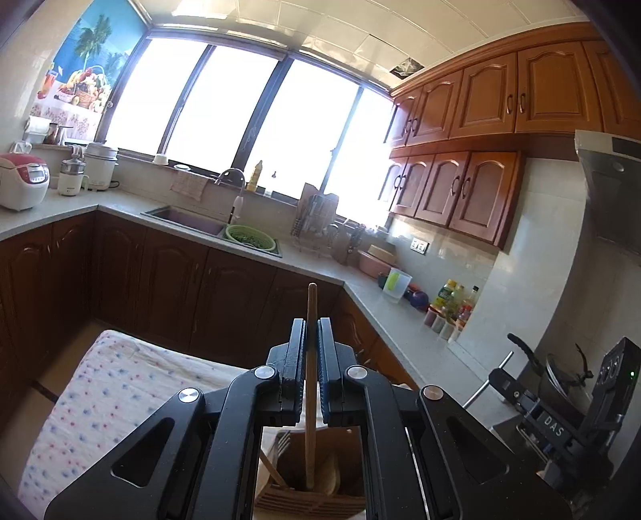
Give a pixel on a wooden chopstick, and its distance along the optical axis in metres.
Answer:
[311,384], 0.113 metres

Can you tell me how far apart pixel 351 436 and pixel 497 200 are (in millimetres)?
996

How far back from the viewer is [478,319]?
78.3 cm

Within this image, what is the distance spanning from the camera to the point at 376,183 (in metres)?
1.842

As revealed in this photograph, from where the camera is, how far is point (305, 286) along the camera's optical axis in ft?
4.208

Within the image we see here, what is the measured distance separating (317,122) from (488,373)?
194.3 cm

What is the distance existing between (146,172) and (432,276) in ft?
6.825

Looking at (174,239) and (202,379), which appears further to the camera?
(174,239)

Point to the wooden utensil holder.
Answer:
(317,488)

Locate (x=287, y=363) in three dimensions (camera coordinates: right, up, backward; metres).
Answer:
(-0.007, -0.035, -0.082)

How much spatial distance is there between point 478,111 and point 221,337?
5.809 feet

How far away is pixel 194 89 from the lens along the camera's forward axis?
4.791 ft

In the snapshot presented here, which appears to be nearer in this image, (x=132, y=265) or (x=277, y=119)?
(x=132, y=265)

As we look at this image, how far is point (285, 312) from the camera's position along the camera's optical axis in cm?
131.0

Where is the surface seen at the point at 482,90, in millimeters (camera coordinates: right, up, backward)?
(834, 825, -739)

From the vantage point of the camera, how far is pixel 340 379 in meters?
0.072

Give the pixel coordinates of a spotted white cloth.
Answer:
(100, 396)

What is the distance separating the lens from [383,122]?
5.880 feet

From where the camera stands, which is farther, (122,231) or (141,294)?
(141,294)

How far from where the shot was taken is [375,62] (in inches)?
52.26
